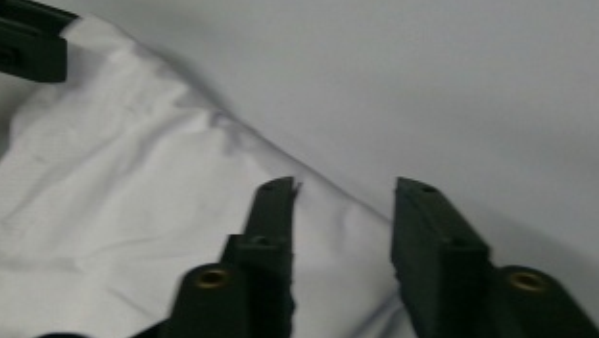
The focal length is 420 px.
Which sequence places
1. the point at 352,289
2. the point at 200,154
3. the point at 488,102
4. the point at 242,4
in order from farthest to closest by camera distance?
the point at 242,4 → the point at 200,154 → the point at 488,102 → the point at 352,289

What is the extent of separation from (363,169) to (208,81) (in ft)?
0.364

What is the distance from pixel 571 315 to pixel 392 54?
0.518 ft

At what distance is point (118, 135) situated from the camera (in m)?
0.199

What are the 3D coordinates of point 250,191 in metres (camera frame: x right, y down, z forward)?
(-0.020, 0.009, 0.175)

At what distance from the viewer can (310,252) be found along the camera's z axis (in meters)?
0.153

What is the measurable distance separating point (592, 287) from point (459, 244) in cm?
7.7

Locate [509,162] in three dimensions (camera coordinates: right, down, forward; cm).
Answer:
(7.5, -0.2, 14.9)

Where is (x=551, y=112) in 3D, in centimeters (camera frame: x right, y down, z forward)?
(9.4, -2.1, 15.5)

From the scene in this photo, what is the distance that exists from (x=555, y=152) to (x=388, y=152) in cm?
5.8

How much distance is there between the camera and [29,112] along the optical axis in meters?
0.228

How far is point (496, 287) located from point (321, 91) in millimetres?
143

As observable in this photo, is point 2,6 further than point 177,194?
Yes

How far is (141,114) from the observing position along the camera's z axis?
199 mm

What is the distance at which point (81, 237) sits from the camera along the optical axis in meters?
0.193

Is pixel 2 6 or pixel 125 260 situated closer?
pixel 125 260

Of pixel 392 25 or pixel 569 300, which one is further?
pixel 392 25

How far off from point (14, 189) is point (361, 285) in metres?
0.167

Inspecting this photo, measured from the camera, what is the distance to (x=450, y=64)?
0.184 meters

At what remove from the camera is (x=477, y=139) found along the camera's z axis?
6.23 inches

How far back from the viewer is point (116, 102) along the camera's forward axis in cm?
20.6

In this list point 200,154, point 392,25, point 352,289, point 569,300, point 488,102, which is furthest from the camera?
point 392,25

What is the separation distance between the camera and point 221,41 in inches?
9.80
